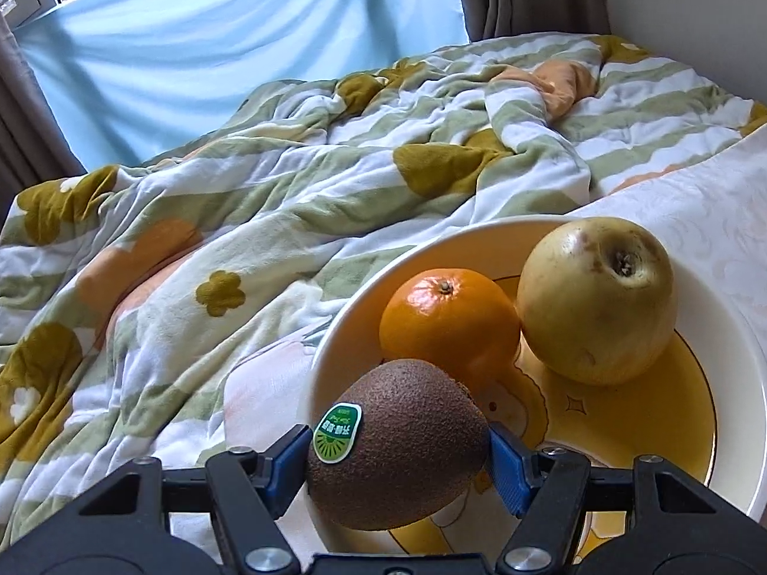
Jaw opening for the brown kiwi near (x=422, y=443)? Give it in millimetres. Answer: 57 millimetres
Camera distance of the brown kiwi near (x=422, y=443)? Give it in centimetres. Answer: It's roughly 11.9 centimetres from the lens.
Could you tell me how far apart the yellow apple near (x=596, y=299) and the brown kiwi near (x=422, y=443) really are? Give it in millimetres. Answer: That's roughly 80 millimetres.
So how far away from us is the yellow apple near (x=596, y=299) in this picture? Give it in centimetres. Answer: 14.4 centimetres from the camera.
